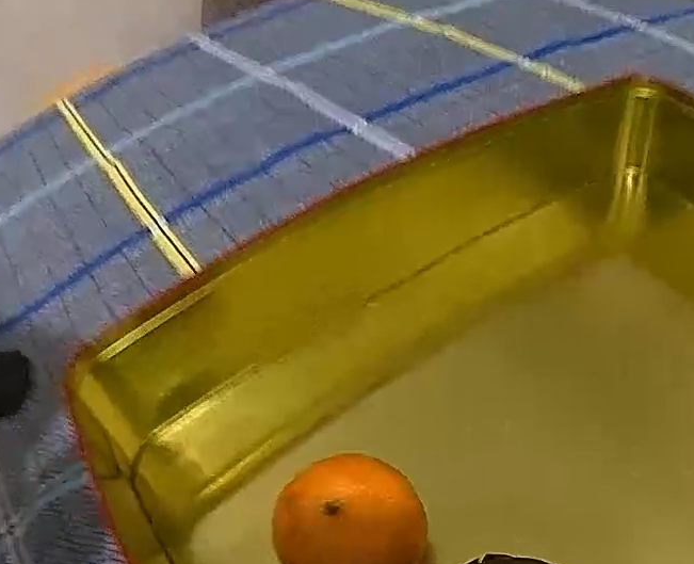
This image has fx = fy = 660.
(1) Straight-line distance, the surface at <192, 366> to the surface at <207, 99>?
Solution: approx 23.7 centimetres
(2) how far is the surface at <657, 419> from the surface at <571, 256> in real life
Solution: I'd say 7.5 centimetres.
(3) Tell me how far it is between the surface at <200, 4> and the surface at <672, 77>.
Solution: About 145.3 centimetres apart.
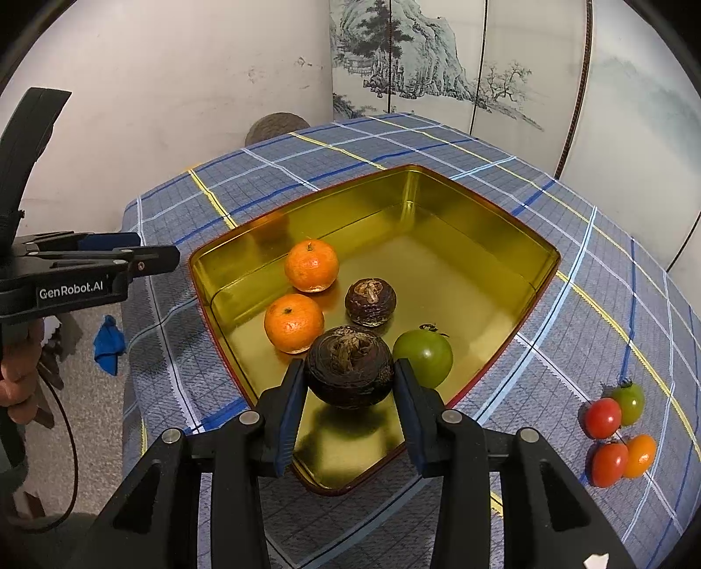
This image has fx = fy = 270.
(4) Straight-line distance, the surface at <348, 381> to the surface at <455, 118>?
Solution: approx 126.9 centimetres
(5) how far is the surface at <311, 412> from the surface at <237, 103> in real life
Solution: I'd say 167.1 centimetres.
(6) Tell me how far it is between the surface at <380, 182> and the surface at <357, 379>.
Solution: About 20.2 centimetres apart.
